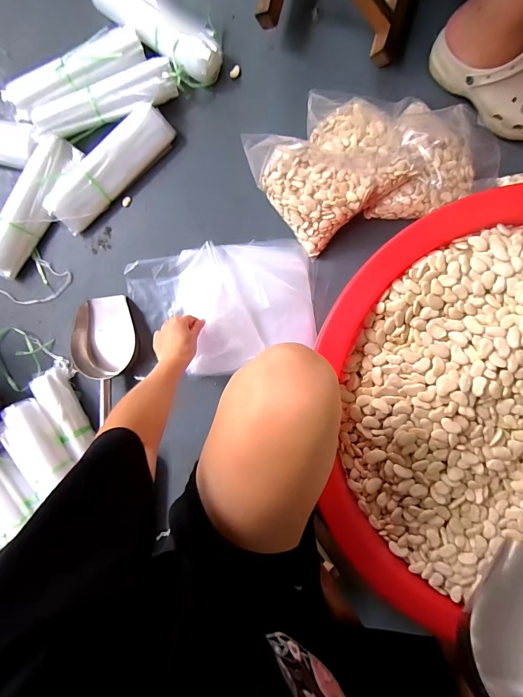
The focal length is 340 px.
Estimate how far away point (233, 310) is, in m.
0.643
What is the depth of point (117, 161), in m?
0.633
